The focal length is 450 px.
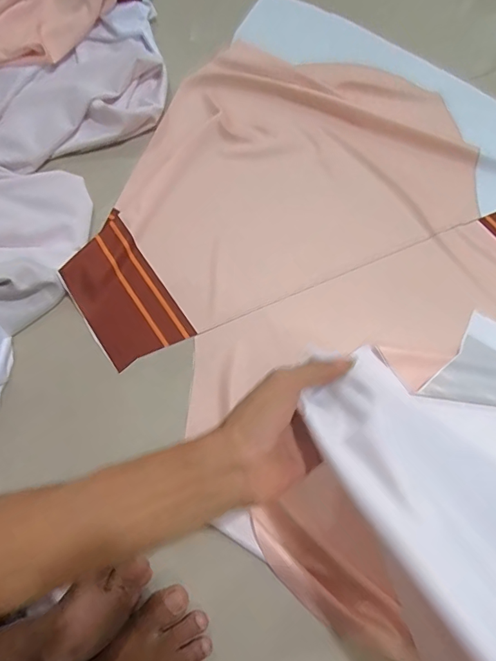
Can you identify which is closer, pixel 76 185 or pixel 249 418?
pixel 249 418

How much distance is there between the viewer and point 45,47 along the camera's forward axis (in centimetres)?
64.3

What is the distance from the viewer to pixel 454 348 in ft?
1.64

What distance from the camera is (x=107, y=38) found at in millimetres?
676

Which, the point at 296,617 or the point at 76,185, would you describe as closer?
the point at 296,617

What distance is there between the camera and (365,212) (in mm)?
571

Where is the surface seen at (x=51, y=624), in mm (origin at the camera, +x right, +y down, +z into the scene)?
(-155, 232, 359)

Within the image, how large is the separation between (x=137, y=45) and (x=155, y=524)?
0.67m

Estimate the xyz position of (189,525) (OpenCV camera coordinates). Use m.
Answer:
(-0.036, 0.121, 0.281)

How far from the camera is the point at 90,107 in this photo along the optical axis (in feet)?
1.94

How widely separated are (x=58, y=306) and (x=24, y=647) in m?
0.32

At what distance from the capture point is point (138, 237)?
1.791 ft

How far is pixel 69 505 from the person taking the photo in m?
0.27

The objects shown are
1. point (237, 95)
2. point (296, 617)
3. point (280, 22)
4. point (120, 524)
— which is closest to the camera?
point (120, 524)

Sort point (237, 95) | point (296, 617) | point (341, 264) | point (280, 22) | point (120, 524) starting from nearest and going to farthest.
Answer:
point (120, 524) → point (296, 617) → point (341, 264) → point (237, 95) → point (280, 22)

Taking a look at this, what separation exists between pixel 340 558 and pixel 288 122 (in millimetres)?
526

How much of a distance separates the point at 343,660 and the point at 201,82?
2.270ft

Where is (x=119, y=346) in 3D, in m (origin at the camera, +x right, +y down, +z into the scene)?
(-0.143, 0.018, 0.505)

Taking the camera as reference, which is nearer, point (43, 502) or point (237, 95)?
point (43, 502)

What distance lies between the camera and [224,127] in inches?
23.28

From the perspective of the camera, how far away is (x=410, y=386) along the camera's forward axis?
1.574ft

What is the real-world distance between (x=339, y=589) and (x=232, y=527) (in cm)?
11.4

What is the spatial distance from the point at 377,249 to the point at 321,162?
143 mm
